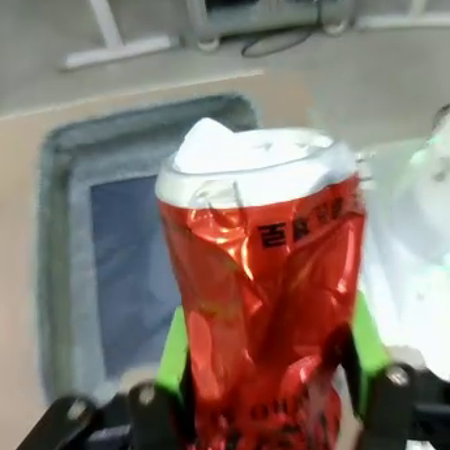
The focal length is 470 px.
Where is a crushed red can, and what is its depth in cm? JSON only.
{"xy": [264, 239], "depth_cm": 10.0}
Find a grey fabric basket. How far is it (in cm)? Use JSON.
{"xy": [105, 285], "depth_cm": 46.3}
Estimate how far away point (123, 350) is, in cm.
43.2
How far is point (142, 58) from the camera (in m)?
1.78
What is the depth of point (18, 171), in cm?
53.5
